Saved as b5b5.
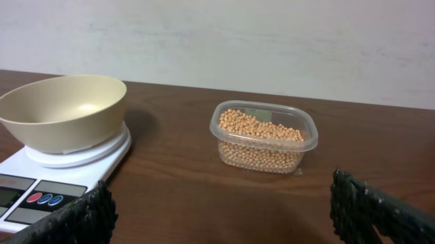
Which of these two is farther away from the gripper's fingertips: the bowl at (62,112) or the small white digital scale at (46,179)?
bowl
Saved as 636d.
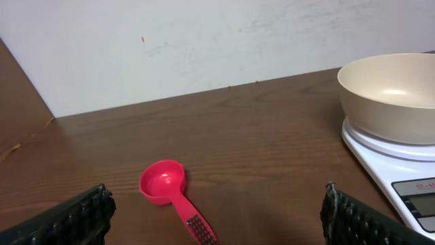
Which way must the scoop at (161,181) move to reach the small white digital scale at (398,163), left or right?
right
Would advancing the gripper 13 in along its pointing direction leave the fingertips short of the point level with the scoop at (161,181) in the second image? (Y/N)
N
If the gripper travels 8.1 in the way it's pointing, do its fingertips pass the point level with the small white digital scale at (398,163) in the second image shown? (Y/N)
Y
